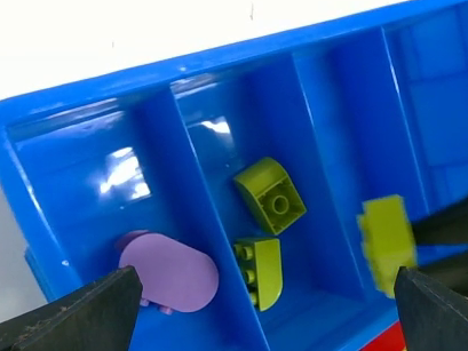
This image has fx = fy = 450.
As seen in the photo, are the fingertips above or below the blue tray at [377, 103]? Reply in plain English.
In the photo, the fingertips are below the blue tray at [377, 103].
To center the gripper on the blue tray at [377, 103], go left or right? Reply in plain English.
To bring the tool in line with the blue tray at [377, 103], nudge it right.
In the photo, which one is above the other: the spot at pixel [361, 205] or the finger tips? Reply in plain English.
In the photo, the spot at pixel [361, 205] is above the finger tips.
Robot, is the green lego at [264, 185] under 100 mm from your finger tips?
No.
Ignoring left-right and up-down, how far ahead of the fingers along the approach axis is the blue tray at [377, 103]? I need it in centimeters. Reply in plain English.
Along the tool axis, the blue tray at [377, 103] sits beyond the tool tip by 20.8 cm.
